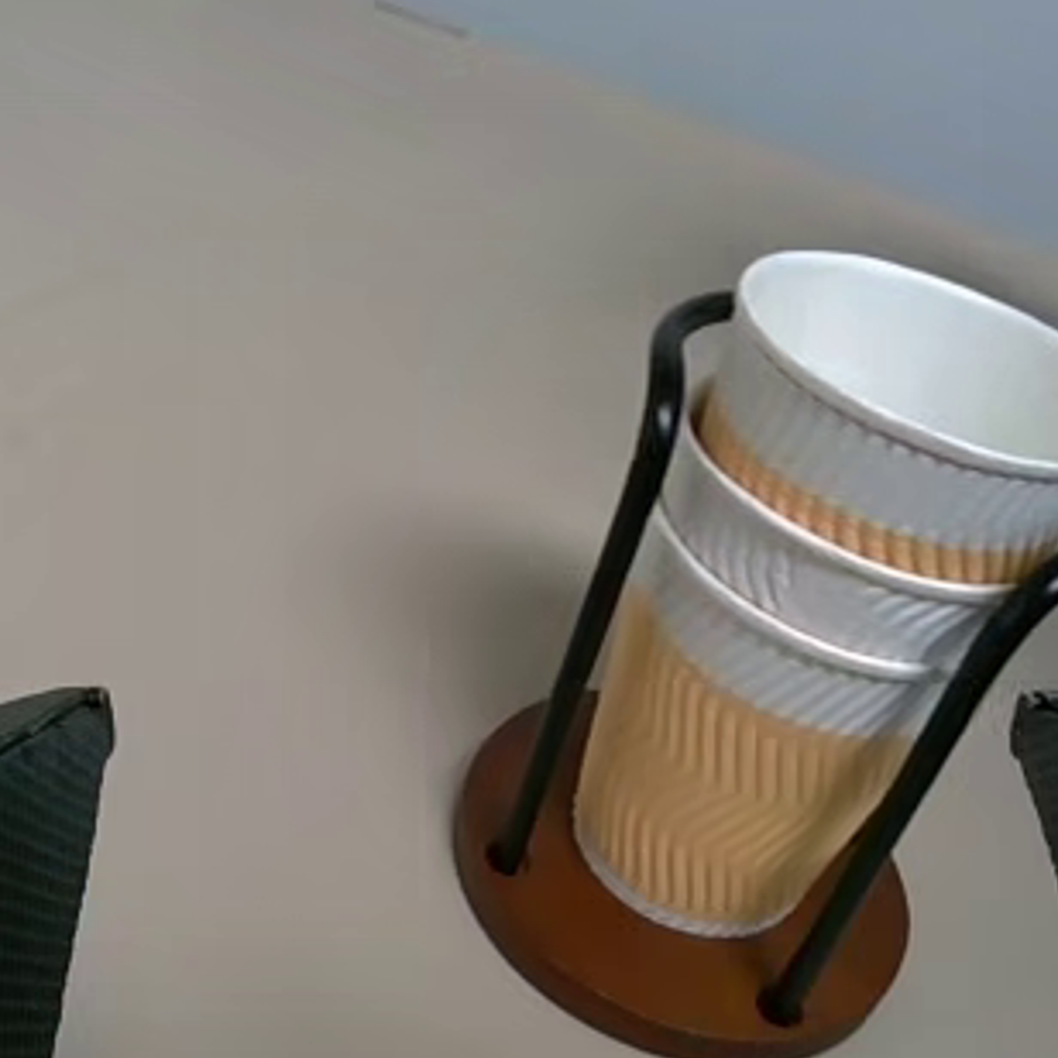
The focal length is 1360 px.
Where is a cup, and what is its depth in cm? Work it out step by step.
Pixel: (743, 743)
Edge pixels: (601, 684), (854, 830)
Apparent span = √((854 − 601)² + (830 − 684)²) = 292 px
Physical span ≈ 5.7 cm
Depth = focal length × physical span ÷ apparent span = 1360 × 5.7 ÷ 292 = 26.5 cm
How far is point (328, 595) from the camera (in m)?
0.365
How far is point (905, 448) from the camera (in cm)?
21.0
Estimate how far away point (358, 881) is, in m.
0.296
